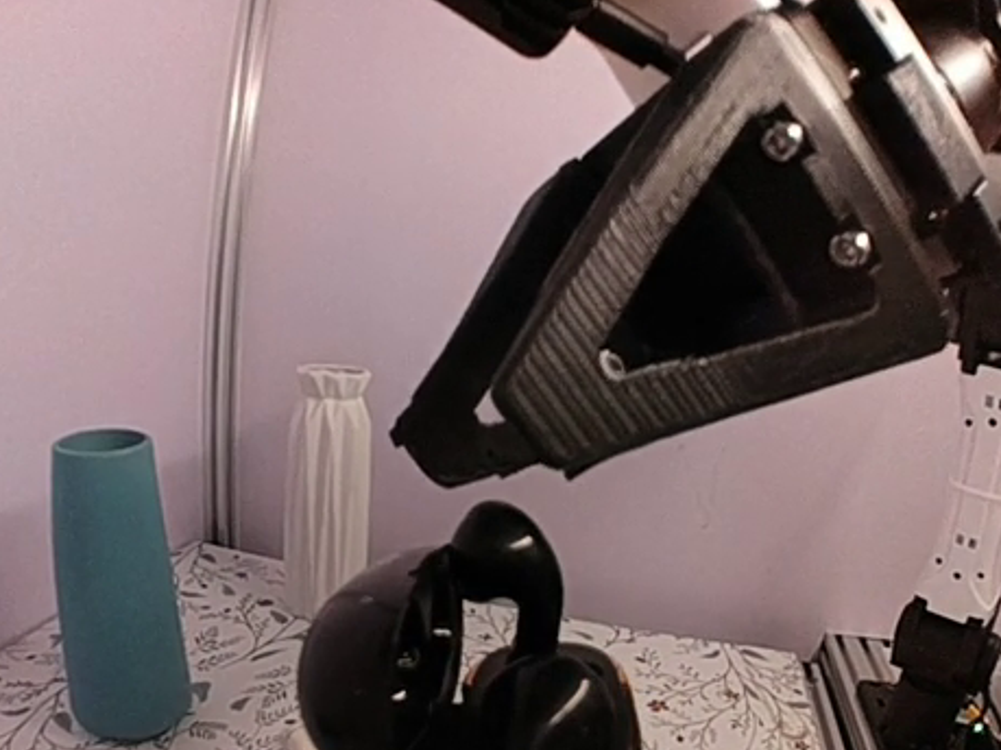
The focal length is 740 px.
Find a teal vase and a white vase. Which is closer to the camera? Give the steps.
Teal vase: pixel (114, 574), depth ~ 43.1 cm
White vase: pixel (332, 428), depth ~ 64.7 cm
Comparison: 43.1 < 64.7
Answer: teal vase
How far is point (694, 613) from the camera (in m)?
0.80
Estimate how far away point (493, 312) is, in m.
0.15
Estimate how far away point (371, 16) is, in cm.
71.3
